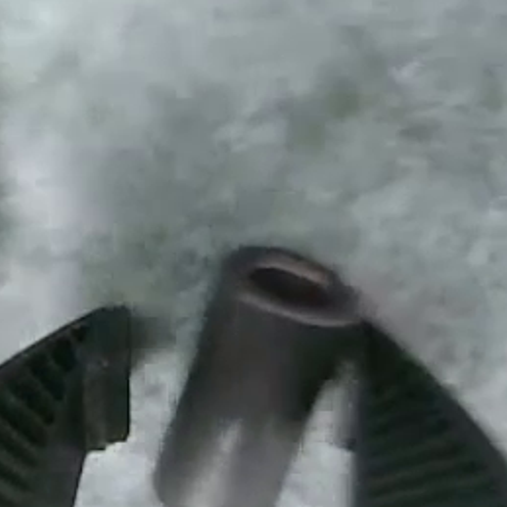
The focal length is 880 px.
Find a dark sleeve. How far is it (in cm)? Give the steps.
Location: (251, 388)
Opposite edges: (190, 372), (310, 415)
Size in pixels = sqrt((310 - 190)^2 + (415 - 372)^2) = 127 px
Actual size: about 1.6 cm
Depth = focal length * actual size / size in pixels = 880 * 1.6 / 127 = 11.1 cm
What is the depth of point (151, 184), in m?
0.114
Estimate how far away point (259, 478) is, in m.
0.113
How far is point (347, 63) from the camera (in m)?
0.108
